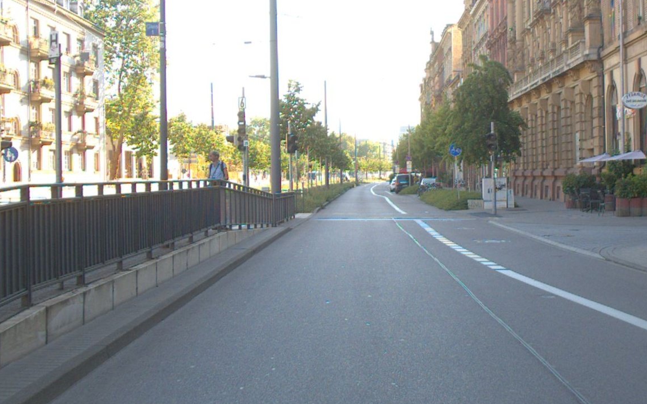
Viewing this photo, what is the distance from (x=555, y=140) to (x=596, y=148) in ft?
31.8

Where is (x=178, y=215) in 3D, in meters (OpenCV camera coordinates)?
(-2.14, 0.18, 13.72)

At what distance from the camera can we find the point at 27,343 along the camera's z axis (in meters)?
7.36

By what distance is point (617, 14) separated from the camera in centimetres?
3611

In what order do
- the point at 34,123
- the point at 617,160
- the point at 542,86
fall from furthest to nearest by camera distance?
the point at 34,123 → the point at 542,86 → the point at 617,160

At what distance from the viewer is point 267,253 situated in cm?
1790

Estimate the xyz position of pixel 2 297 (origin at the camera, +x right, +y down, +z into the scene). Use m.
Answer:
(-2.41, 0.69, 7.10)

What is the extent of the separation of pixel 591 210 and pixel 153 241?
995 inches

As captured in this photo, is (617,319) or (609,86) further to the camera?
(609,86)

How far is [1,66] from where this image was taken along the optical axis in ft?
205

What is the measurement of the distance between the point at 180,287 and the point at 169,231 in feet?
5.44

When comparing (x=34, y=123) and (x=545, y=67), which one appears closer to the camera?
(x=545, y=67)

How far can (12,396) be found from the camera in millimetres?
5967

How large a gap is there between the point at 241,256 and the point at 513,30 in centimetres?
5097

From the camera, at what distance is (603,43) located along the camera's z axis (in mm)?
38485

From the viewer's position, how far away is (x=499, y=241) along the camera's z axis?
21067 millimetres

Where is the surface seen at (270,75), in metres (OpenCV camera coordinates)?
(-1.73, -3.96, 29.98)

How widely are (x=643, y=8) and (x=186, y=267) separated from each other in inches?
976

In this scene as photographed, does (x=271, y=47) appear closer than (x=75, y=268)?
No

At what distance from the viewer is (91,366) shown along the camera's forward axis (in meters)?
7.16

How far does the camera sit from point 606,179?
34750 millimetres

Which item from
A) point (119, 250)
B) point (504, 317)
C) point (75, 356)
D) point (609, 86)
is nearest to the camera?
point (75, 356)

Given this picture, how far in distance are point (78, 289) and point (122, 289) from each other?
123cm
